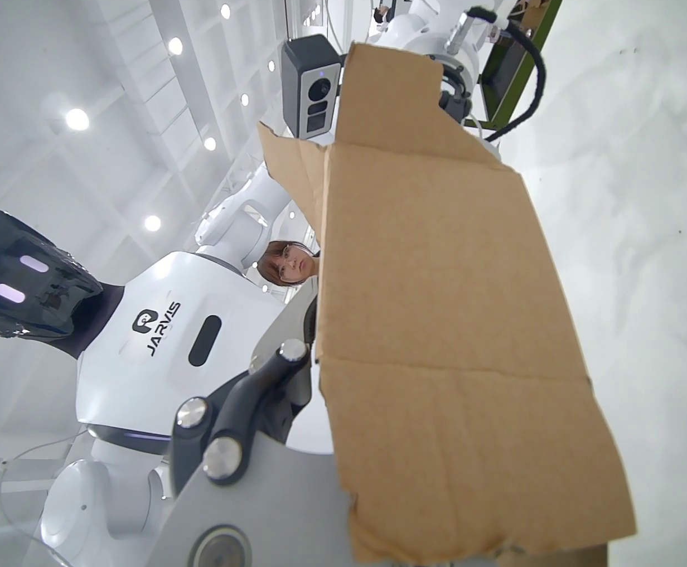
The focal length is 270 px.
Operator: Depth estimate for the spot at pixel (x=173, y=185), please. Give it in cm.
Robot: 422.7 cm
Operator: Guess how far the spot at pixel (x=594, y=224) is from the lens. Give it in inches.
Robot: 11.0 in
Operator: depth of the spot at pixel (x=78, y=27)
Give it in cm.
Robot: 257.6 cm
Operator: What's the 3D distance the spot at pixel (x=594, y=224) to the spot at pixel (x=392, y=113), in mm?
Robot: 323 mm
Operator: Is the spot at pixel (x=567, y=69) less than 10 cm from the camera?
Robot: no
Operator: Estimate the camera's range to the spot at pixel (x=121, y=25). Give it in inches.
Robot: 114.5 in
